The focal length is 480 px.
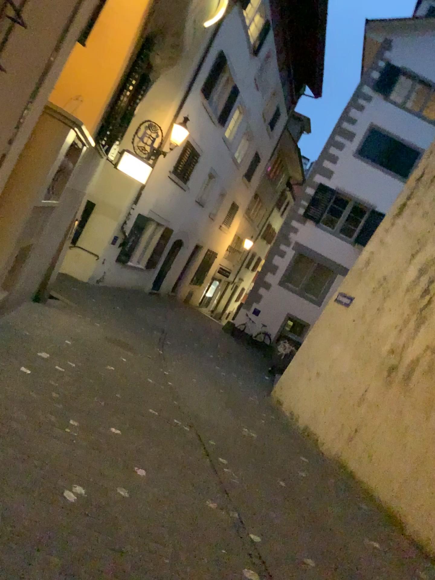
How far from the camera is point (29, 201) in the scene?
453 cm

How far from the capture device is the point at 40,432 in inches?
128

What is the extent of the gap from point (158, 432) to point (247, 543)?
163cm

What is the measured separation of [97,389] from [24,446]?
6.38 ft

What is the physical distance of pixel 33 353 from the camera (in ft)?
16.1

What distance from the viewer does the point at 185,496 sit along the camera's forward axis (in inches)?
137

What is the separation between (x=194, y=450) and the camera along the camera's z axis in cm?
466

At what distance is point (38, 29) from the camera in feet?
7.82

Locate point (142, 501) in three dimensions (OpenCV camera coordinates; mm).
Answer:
(-467, 1364, 3045)

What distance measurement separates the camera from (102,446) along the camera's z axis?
3.57m

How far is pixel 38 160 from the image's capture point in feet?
14.2

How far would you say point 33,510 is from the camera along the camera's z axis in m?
2.32

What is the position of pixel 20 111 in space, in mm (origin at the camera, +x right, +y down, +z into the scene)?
(-1040, -914, 2562)

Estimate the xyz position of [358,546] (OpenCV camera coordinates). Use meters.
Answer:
(1.19, 2.21, 4.08)
